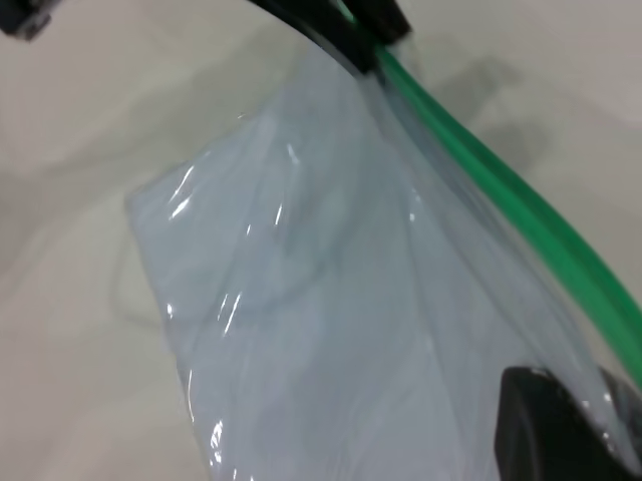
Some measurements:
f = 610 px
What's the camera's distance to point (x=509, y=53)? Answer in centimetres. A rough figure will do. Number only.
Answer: 32
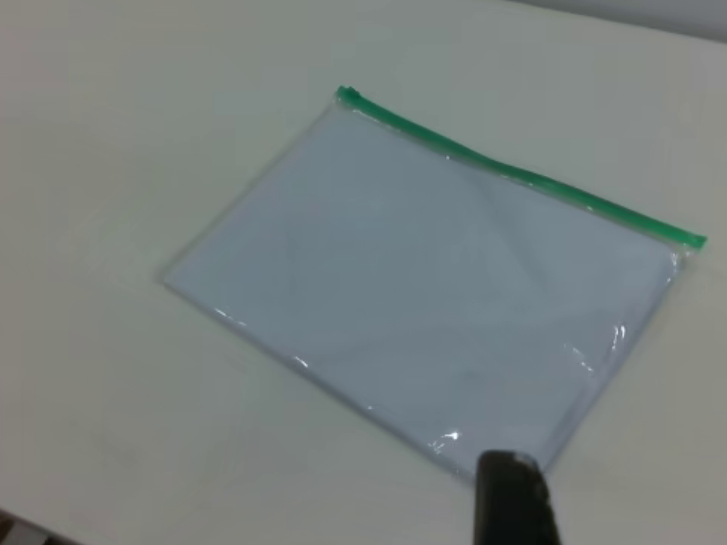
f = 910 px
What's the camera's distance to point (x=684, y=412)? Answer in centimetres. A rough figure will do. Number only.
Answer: 58
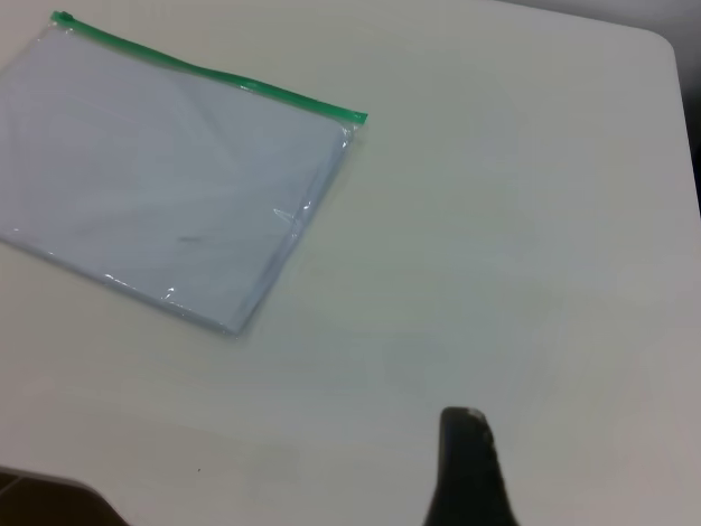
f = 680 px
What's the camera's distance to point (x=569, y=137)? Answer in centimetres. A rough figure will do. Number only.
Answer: 64
